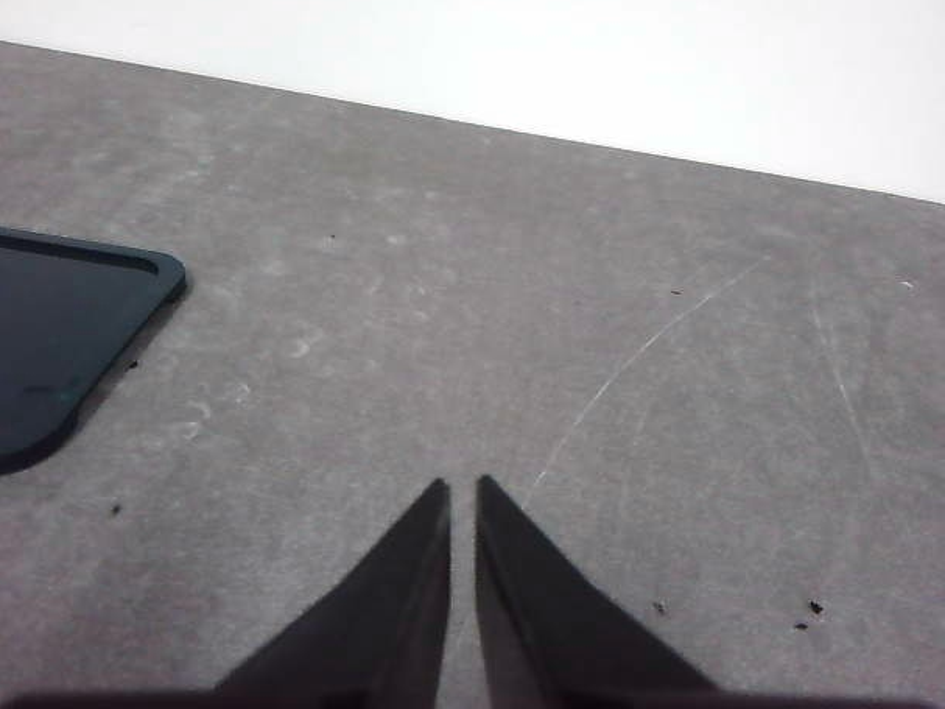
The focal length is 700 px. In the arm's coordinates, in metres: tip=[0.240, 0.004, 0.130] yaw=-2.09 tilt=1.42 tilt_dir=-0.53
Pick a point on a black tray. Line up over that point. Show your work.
Black tray: at (35, 343)
Spot straight below the gripper: below the picture
Gap right in the picture ≈ -0.180 m
Gap up in the picture ≈ 0.177 m
Picture right, in the arm's axes = (cos(yaw), sin(yaw)) = (cos(-2.09), sin(-2.09)) = (-0.496, -0.868)
Picture up, in the arm's axes = (-sin(yaw), cos(yaw)) = (0.868, -0.496)
Move = gap right · picture right + gap up · picture up = -0.180 · (-0.496, -0.868) + 0.177 · (0.868, -0.496) = (0.243, 0.068) m
Goal = tip + move = (0.240, 0.004) + (0.243, 0.068) = (0.483, 0.072) m
Distance to move = √(0.243² + 0.068²) = 0.252 m
Lined up before the move (within 0.02 m)? 0.252 ≥ 0.02, so no
